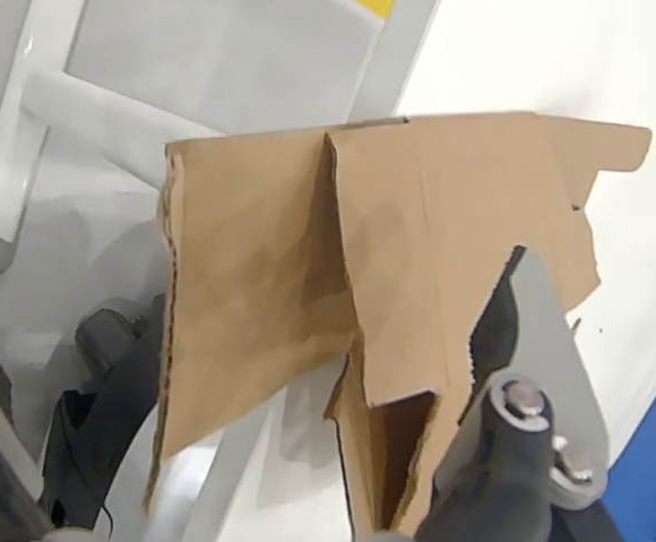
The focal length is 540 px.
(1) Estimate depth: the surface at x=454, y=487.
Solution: about 8.2 cm
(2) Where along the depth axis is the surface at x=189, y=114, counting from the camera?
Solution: about 78.4 cm
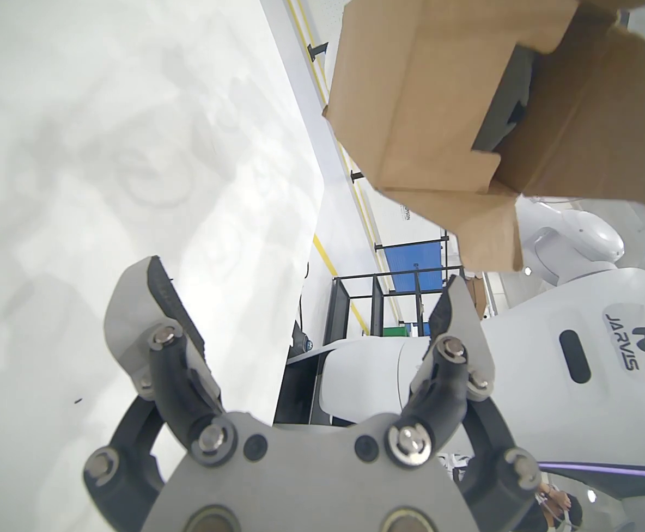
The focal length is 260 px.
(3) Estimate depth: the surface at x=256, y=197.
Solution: about 39.2 cm
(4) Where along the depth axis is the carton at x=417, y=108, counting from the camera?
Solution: about 9.5 cm
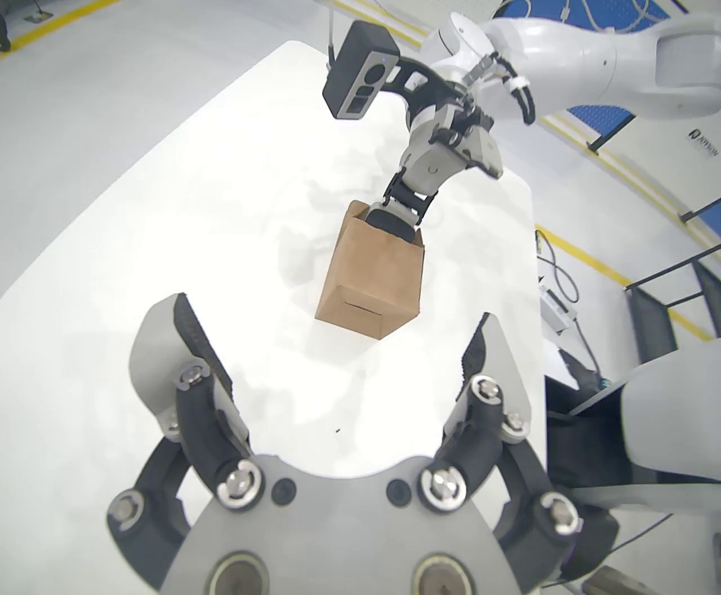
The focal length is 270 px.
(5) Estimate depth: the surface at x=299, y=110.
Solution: about 42.3 cm
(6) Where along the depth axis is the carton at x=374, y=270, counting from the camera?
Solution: about 24.6 cm
